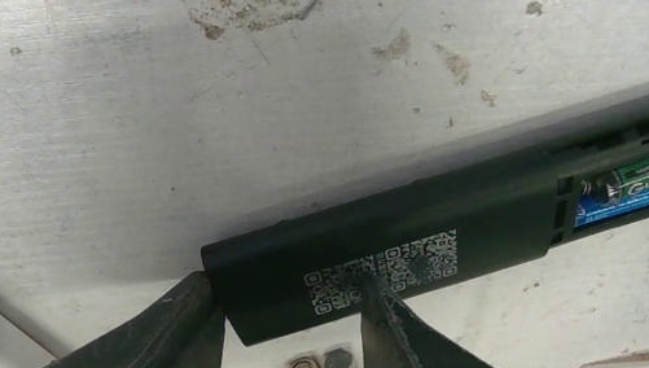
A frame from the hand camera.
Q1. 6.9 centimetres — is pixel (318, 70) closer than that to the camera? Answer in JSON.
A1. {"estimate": false}

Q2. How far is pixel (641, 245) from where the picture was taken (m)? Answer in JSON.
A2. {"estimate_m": 0.187}

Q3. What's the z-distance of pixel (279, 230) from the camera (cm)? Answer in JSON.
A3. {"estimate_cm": 13.8}

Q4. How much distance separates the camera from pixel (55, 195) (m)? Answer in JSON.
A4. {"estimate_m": 0.130}

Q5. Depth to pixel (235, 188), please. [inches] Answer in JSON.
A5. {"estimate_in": 5.5}

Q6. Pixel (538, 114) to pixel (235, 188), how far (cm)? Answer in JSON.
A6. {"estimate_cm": 8.0}

